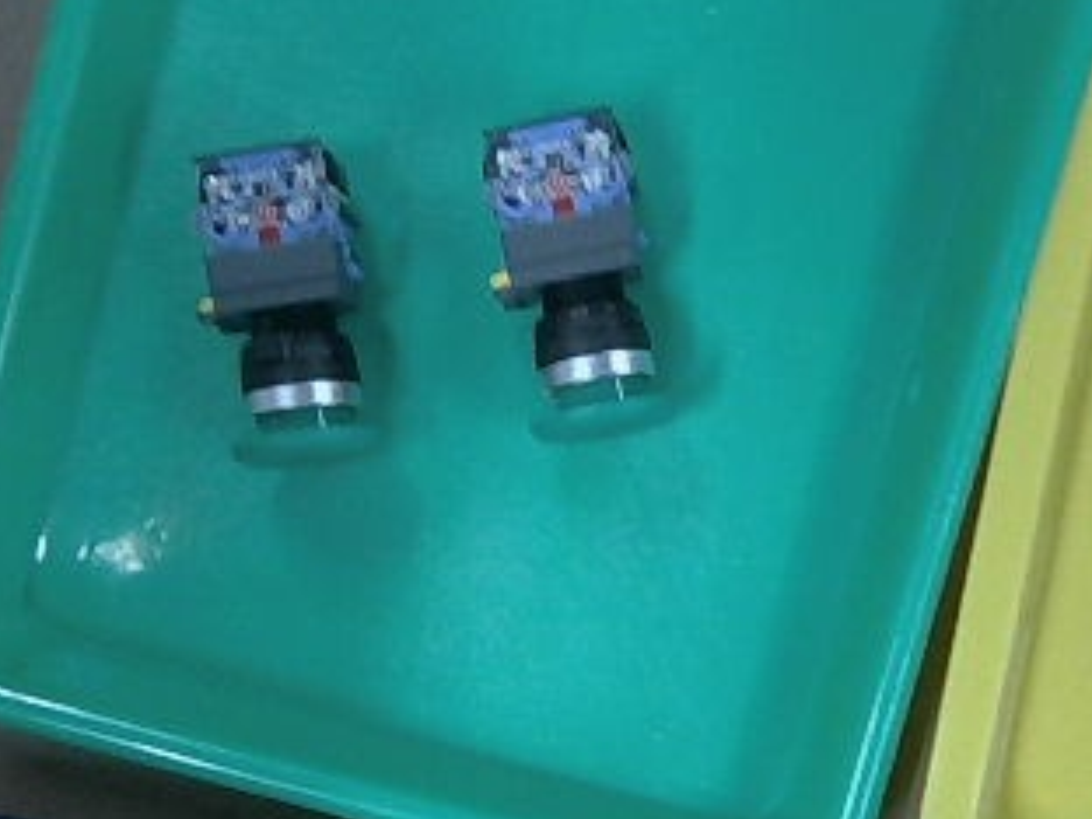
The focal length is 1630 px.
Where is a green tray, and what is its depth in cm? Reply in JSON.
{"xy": [617, 659], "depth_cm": 43.1}
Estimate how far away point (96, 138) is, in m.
0.411
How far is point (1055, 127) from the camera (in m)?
0.393
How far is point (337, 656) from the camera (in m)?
0.431
